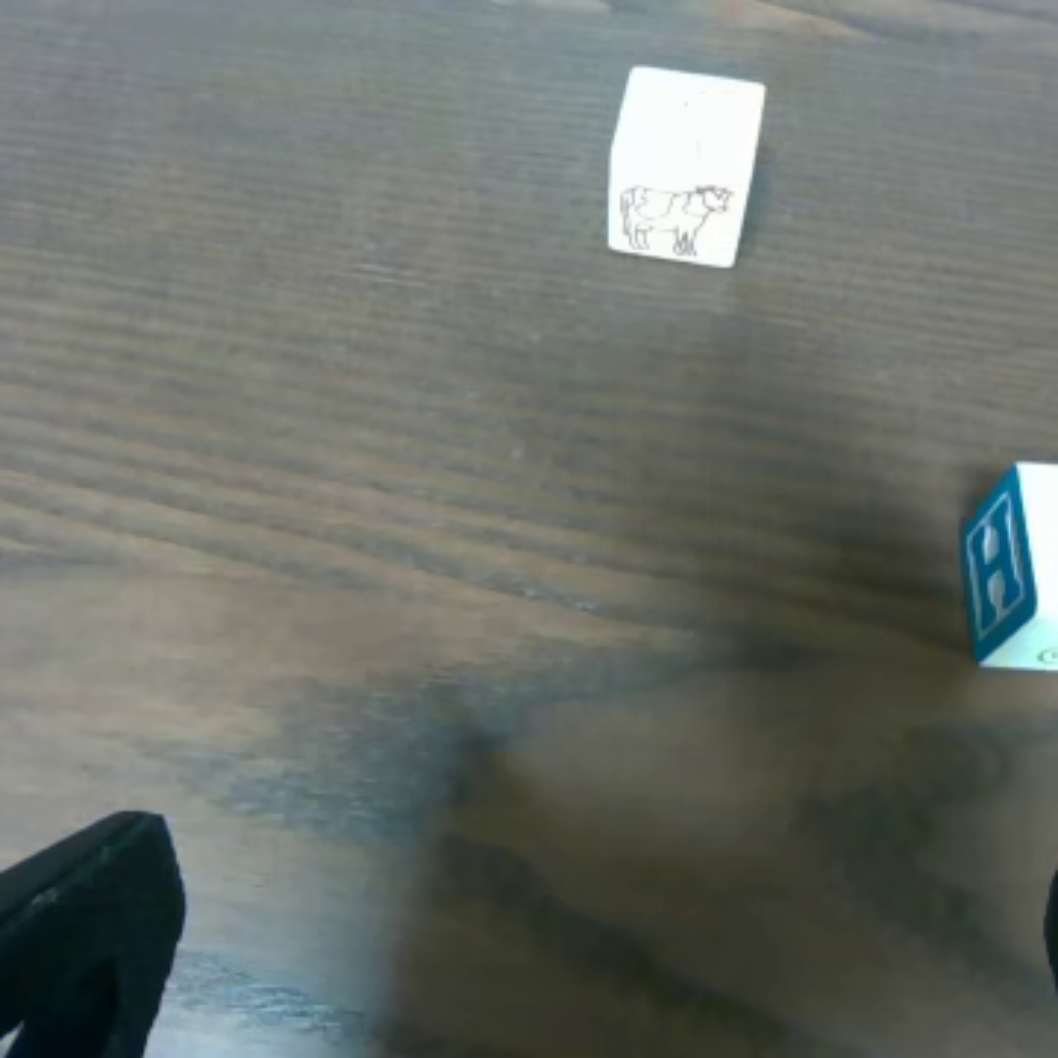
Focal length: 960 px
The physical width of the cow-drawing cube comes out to 31 millimetres.
